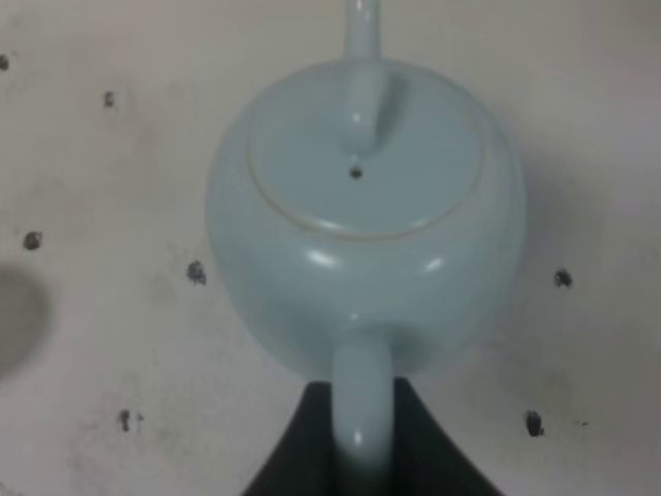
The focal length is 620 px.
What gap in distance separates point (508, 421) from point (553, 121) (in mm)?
151

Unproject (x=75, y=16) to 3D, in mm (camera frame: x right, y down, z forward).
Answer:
(-142, -131, 352)

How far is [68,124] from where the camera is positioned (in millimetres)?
326

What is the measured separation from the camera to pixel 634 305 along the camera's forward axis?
279 mm

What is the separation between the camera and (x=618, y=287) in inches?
11.11

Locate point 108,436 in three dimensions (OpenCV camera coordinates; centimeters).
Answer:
(-9.4, 7.9, 26.8)

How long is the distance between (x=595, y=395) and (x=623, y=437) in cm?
1.9

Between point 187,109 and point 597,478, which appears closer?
point 597,478

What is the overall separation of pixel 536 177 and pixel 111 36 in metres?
0.24

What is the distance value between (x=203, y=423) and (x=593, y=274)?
0.607 ft

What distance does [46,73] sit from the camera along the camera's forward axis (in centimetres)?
33.8

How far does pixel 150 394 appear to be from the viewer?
273 millimetres

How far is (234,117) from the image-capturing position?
32.4cm

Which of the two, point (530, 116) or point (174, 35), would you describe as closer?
point (530, 116)

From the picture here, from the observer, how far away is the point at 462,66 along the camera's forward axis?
0.33 m

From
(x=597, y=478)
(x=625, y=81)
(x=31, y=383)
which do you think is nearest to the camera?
(x=597, y=478)

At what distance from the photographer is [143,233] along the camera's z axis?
11.87 inches

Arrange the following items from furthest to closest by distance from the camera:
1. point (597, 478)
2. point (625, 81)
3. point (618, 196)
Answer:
1. point (625, 81)
2. point (618, 196)
3. point (597, 478)

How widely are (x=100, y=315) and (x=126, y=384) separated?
0.115ft

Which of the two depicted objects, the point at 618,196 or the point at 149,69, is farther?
the point at 149,69

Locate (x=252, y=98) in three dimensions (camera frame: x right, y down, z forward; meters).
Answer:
(-0.041, -0.080, 0.328)

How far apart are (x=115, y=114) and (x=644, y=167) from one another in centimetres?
26.7

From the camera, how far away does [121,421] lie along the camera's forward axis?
0.27 m
